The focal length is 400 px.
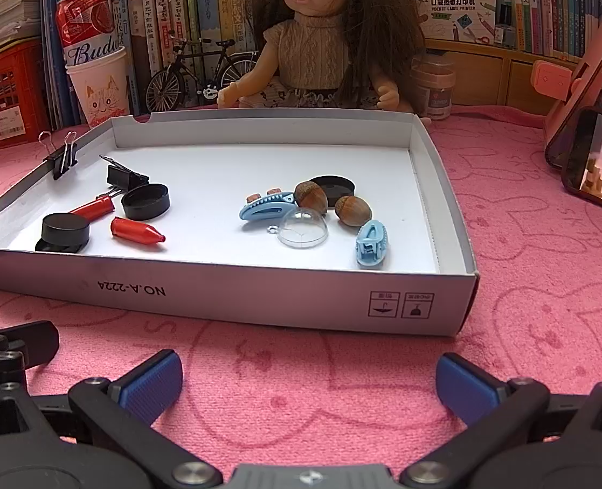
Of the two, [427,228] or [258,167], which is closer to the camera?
[427,228]

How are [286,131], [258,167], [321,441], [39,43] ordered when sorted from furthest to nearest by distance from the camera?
[39,43] > [286,131] > [258,167] > [321,441]

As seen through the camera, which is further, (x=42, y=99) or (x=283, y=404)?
(x=42, y=99)

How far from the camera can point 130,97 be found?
496 mm

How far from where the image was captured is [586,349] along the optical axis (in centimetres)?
15.7

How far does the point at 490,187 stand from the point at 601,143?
4.62 inches

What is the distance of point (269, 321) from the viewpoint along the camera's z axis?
17.6 centimetres

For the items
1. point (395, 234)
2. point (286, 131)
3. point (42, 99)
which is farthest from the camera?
point (42, 99)

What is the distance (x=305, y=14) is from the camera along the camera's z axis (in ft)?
1.182

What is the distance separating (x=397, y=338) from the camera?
173 mm

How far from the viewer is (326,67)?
1.271ft

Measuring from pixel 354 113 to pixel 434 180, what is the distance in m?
0.125

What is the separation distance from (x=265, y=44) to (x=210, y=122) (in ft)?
0.406

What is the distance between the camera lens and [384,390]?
151 millimetres

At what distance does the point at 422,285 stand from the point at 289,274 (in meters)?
0.053

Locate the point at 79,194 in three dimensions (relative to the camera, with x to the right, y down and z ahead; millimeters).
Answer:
(-184, -43, 297)

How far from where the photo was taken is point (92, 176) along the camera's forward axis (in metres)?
0.326

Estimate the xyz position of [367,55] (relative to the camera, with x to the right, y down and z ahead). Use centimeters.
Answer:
(6.5, -18.9, 36.7)

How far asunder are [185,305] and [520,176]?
29.6cm

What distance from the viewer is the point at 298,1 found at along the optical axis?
0.346m

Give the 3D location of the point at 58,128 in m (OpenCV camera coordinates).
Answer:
(-0.359, -0.175, 0.500)

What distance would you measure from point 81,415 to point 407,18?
0.402m

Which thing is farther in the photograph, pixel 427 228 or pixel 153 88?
pixel 153 88
